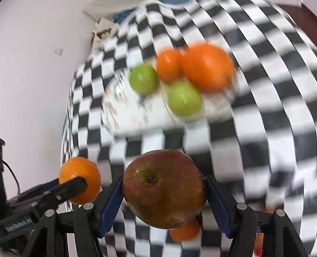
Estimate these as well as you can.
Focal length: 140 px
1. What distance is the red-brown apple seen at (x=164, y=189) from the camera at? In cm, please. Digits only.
8.2
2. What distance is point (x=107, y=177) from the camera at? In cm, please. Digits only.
26.7
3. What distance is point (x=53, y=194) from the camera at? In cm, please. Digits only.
10.3
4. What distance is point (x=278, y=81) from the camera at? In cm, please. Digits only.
14.7
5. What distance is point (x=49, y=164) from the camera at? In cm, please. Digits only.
85.0
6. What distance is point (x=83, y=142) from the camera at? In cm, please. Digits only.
32.3
